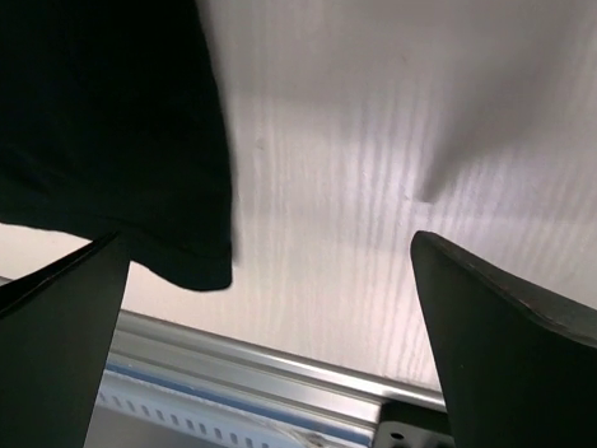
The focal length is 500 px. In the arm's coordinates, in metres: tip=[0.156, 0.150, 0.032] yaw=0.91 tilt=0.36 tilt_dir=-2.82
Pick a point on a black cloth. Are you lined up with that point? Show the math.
Black cloth: pixel (40, 89)
Spot straight below the gripper: (292, 190)
Offset right in the image ≈ -0.085 m
Offset up in the image ≈ 0.030 m
Image right, in the arm's axes = (cos(yaw), sin(yaw)) = (cos(0.91), sin(0.91)) = (0.614, 0.790)
Image up, in the arm's axes = (-sin(yaw), cos(yaw)) = (-0.790, 0.614)
Move = offset right × image right + offset up × image up = -0.085 × (0.614, 0.790) + 0.030 × (-0.790, 0.614) = (-0.076, -0.049) m
Goal = tip + move = (0.156, 0.150) + (-0.076, -0.049) = (0.080, 0.101) m
Distance to move = √((-0.076)² + (-0.049)²) = 0.090 m
Lined up (within 0.02 m)? 0.090 ≥ 0.02, so no
